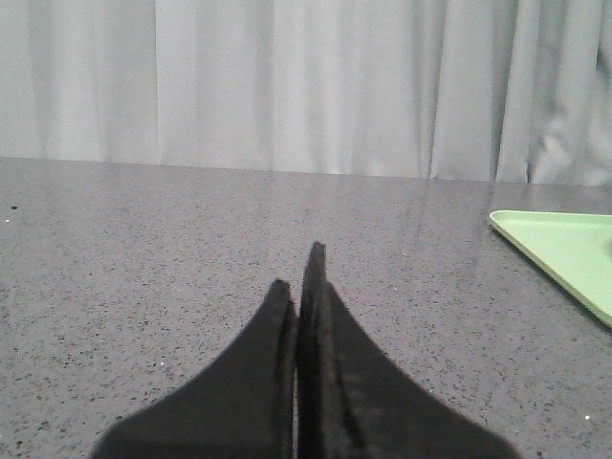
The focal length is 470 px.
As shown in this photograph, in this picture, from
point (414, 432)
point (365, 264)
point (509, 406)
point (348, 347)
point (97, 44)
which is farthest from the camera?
point (97, 44)

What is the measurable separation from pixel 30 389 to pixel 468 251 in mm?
380

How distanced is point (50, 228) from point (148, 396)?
11.54 inches

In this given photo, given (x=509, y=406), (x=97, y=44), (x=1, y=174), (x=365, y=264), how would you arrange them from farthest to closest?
(x=97, y=44) > (x=1, y=174) > (x=365, y=264) > (x=509, y=406)

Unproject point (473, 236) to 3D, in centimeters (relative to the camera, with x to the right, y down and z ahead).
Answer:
(18.2, 3.1, 51.3)

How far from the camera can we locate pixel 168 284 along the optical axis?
0.367 metres

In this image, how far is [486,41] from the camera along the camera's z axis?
719 mm

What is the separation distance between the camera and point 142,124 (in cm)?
74.0

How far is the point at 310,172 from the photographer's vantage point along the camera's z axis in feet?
2.545

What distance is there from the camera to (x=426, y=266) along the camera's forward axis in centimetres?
42.8

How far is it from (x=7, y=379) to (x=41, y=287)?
0.363 feet

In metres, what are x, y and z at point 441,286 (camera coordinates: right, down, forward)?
(0.112, 0.065, 0.391)

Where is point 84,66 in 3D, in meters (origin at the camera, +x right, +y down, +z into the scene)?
(-0.335, -0.213, 0.712)

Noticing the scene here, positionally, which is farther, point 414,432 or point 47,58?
point 47,58

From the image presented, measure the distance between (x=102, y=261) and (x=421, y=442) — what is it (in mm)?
393

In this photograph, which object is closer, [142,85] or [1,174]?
[1,174]

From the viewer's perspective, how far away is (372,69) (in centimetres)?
73.1

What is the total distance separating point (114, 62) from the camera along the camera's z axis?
2.329ft

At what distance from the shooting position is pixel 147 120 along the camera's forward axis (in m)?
0.738

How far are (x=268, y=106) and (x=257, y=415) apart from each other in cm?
70.5

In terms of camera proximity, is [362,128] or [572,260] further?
[362,128]

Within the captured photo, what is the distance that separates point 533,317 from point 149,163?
608mm

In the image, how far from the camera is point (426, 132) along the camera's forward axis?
2.505ft
